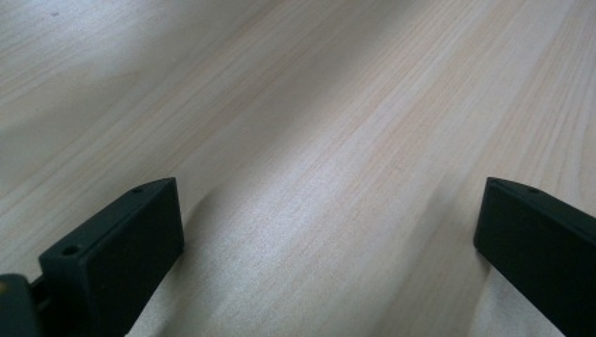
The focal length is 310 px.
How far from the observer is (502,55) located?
14.5 centimetres

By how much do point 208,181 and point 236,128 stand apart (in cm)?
2.5

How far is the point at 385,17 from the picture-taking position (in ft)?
0.516

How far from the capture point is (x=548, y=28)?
0.155 metres

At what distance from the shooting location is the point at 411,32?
0.151 metres

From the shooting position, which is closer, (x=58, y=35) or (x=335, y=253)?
(x=335, y=253)

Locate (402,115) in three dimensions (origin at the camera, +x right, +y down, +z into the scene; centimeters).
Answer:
(4.4, -2.2, 12.8)

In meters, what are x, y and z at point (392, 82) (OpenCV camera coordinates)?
(0.042, -0.039, 0.136)

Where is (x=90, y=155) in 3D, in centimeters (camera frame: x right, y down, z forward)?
(-8.1, -0.5, 11.9)

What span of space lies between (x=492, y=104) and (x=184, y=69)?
13.6 centimetres

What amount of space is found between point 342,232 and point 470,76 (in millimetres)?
96

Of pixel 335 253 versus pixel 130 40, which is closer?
pixel 335 253

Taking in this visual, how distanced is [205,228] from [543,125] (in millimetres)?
142

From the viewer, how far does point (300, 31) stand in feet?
0.492

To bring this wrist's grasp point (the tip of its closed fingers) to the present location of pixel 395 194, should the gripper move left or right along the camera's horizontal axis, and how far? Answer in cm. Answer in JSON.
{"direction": "right", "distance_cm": 2.6}

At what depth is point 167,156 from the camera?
0.389ft

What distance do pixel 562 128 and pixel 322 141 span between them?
0.102 meters

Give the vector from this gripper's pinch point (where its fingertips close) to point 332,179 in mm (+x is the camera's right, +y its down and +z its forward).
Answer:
(3, -4, 2)

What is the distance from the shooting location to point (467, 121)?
127 millimetres

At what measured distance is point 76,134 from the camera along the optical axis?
4.83 inches

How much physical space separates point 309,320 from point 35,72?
15.9cm

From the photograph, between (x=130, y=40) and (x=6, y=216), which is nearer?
(x=6, y=216)

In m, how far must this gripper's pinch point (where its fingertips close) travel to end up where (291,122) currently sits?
0.031

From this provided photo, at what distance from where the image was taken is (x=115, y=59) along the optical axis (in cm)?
14.1

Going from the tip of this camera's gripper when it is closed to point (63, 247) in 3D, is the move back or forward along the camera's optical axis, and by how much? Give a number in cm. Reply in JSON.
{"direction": "back", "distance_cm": 5.7}
